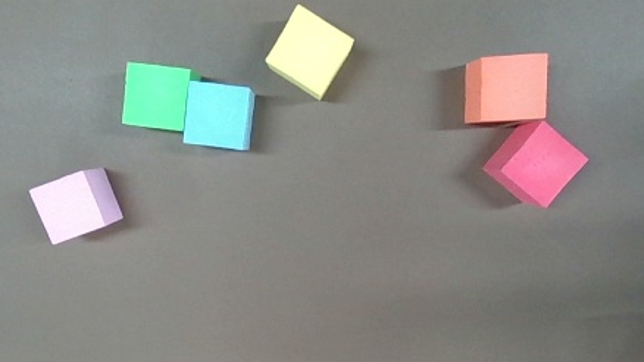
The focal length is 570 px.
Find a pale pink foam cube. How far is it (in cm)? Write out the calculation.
Pixel: (75, 205)
Edges: (41, 217), (112, 191)
Span in pixels = √((112 - 41)² + (217 - 191)²) = 76 px
Physical span ≈ 7.6 cm
Depth = focal length · physical span / span in pixels = 570 · 7.6 / 76 = 57.0 cm
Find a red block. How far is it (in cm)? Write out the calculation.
Pixel: (537, 161)
Edges: (507, 139), (563, 187)
Span in pixels = √((563 - 507)² + (187 - 139)²) = 74 px
Physical span ≈ 7.2 cm
Depth = focal length · physical span / span in pixels = 570 · 7.2 / 74 = 55.5 cm
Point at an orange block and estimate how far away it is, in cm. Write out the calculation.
Pixel: (507, 87)
Edges: (504, 56), (508, 122)
Span in pixels = √((508 - 504)² + (122 - 56)²) = 66 px
Physical span ≈ 6.1 cm
Depth = focal length · physical span / span in pixels = 570 · 6.1 / 66 = 52.7 cm
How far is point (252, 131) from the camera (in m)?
0.610
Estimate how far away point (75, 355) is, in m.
0.666
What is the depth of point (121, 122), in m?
0.615
